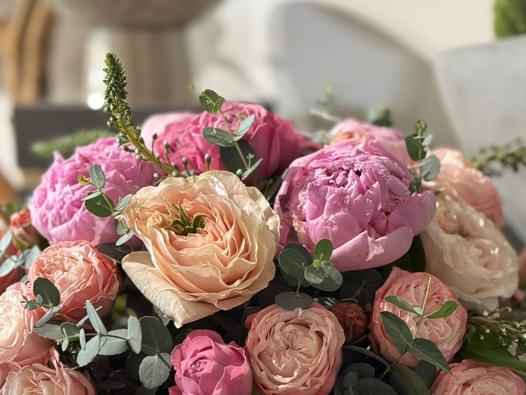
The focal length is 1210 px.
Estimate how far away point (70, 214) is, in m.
0.700
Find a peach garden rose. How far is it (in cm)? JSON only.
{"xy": [204, 247], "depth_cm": 63.8}
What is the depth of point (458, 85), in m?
0.948
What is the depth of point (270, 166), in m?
0.729
